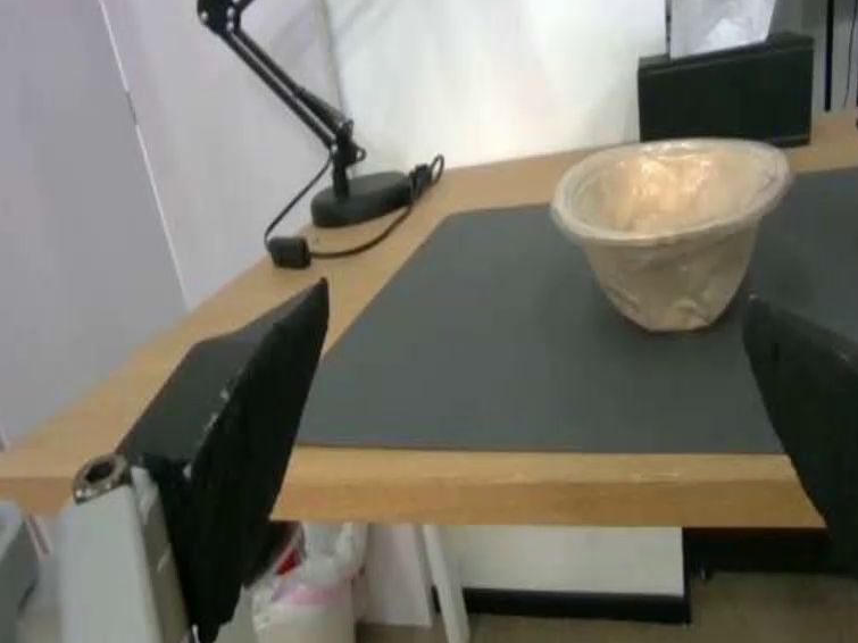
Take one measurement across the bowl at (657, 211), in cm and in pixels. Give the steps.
Physical span ≈ 13.6 cm
Edges: (571, 168), (750, 258)
Span in the image = sqrt((750 - 571)^2 + (258 - 168)^2) = 200 px
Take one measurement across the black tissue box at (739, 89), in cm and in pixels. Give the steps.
Physical span ≈ 19.7 cm
Edges: (638, 89), (811, 89)
Span in the image = 811 - 638 = 173 px
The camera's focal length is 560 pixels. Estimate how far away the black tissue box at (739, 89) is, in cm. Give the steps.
Depth = focal length * physical span / span in the image = 560 * 19.7 / 173 = 63.8 cm
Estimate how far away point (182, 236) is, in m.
1.068
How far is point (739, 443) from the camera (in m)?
0.275
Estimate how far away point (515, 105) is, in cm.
87.4
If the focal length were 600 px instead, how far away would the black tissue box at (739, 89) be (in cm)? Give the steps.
Depth = focal length * physical span / span in the image = 600 * 19.7 / 173 = 68.3 cm
